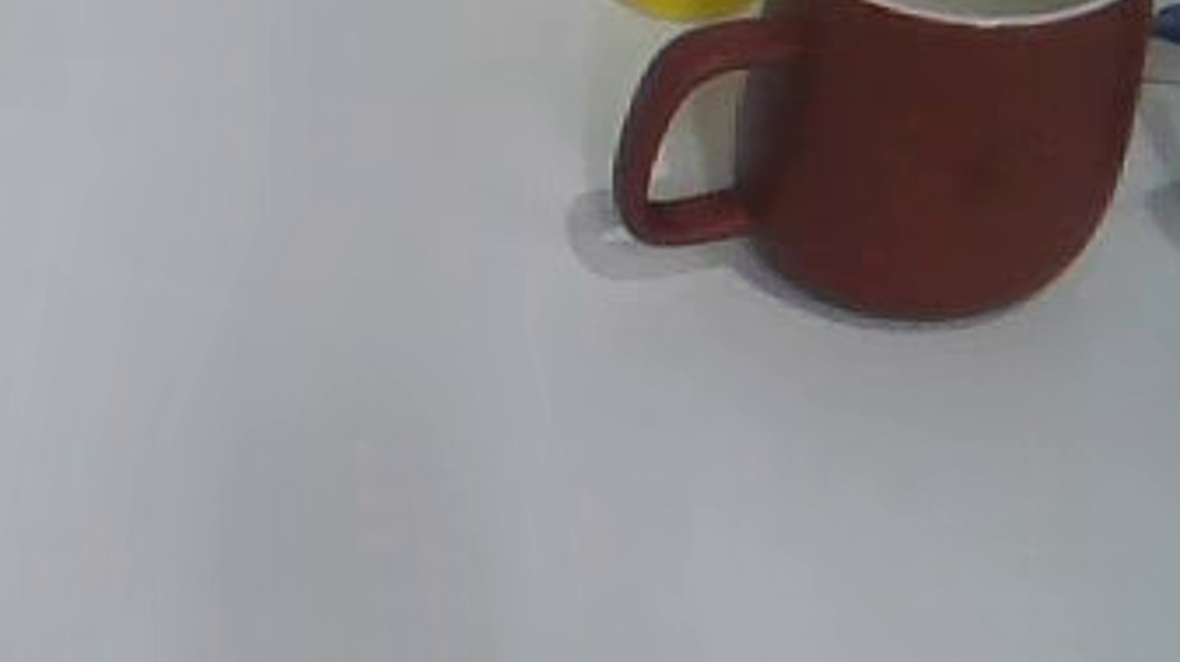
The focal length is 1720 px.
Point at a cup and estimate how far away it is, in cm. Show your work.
Pixel: (943, 50)
Edges: (761, 20), (1128, 138)
Apparent size = √((1128 − 761)² + (138 − 20)²) = 386 px
Physical size ≈ 8.4 cm
Distance = focal length × physical size / apparent size = 1720 × 8.4 / 386 = 37.4 cm
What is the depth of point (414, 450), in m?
0.393
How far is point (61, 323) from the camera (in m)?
0.429
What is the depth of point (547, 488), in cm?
38.3
